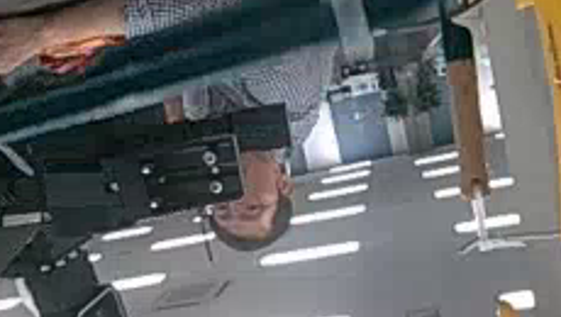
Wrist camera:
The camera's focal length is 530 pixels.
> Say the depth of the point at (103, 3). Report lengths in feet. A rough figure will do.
About 3 ft.
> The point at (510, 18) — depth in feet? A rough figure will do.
About 7 ft.
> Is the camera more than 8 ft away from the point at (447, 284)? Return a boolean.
True
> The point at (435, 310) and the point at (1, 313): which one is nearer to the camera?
The point at (435, 310).
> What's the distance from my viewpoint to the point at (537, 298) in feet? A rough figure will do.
About 8 ft.
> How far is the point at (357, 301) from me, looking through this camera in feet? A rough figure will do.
About 11 ft.
